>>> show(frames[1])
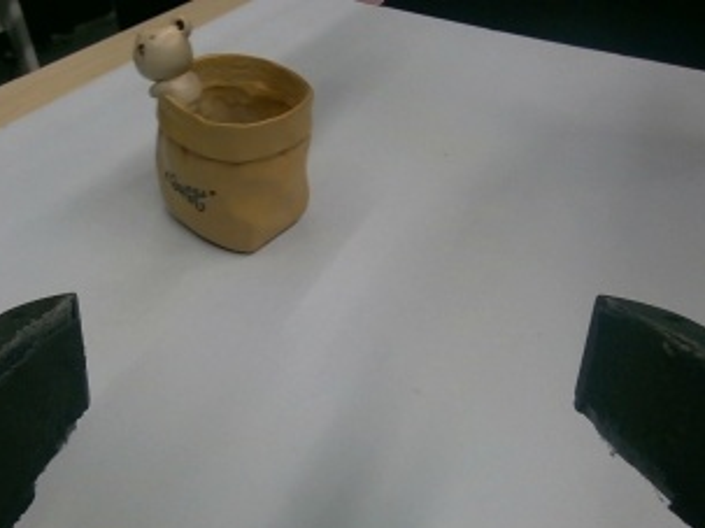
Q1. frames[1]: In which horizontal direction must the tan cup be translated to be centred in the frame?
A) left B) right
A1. B) right

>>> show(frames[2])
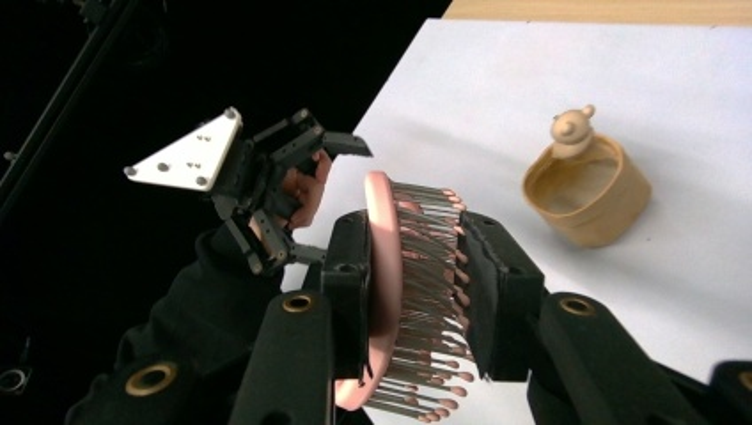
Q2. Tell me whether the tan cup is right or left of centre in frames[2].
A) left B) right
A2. B) right

